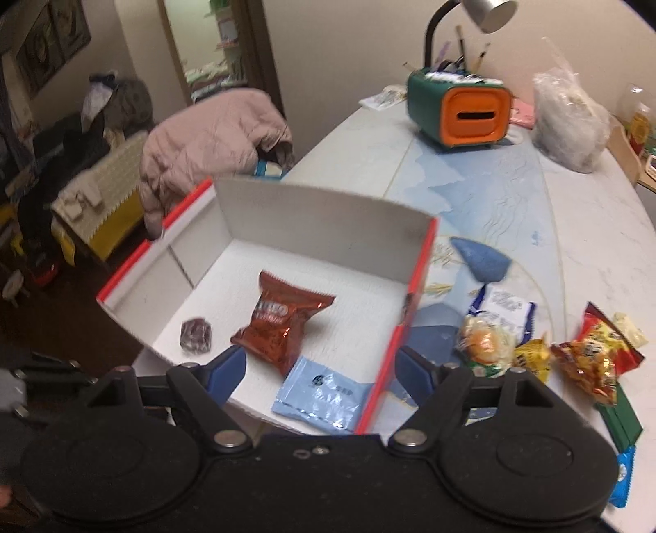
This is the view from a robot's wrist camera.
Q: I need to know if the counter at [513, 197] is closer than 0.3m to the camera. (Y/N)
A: N
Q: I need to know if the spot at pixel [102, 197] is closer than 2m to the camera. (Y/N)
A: Y
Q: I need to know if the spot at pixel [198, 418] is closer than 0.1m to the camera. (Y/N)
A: Y
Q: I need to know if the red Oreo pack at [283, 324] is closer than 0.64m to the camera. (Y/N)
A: Y
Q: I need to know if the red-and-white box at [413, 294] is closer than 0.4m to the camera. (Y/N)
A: Y
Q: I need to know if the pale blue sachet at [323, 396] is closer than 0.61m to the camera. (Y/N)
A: Y
